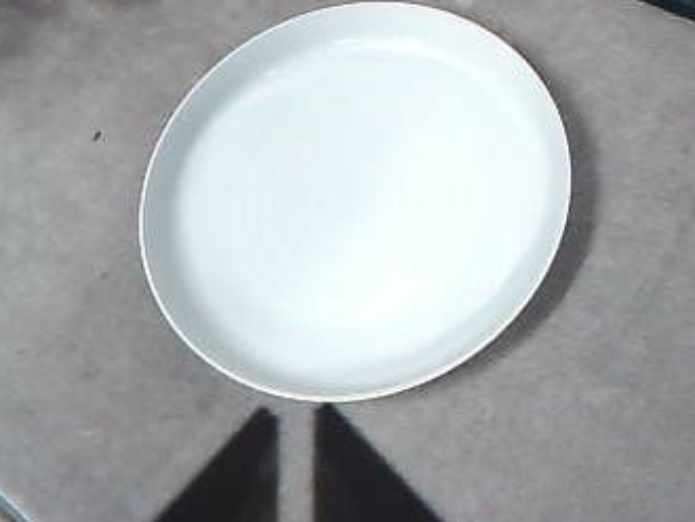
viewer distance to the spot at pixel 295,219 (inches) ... 16.3
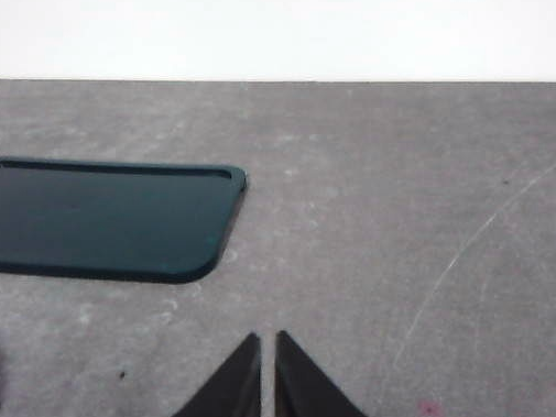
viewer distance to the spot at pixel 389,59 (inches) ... 26.6
